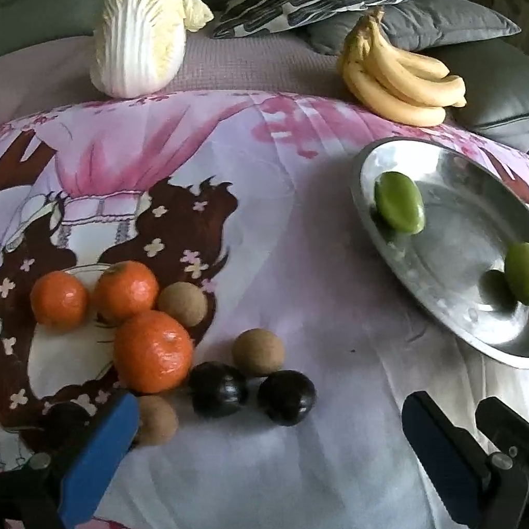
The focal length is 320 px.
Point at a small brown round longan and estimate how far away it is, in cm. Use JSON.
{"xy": [257, 351], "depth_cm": 16.1}
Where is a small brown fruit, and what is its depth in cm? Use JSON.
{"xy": [159, 418], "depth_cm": 13.8}
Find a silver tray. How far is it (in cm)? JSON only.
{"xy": [475, 217], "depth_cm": 26.7}
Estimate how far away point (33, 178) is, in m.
0.21
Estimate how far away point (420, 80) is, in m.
0.29
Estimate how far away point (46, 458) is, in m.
0.06
